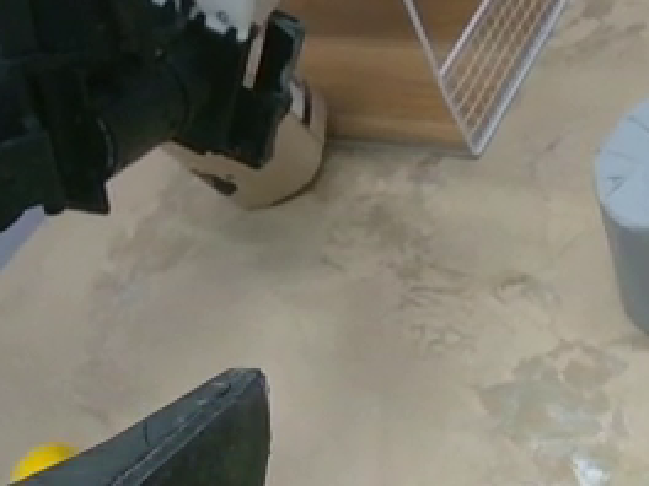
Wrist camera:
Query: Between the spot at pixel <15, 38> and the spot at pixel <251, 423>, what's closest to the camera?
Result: spot at pixel <251, 423>
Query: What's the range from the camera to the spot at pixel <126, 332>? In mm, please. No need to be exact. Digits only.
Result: 762
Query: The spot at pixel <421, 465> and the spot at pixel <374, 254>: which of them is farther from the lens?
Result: spot at pixel <374, 254>
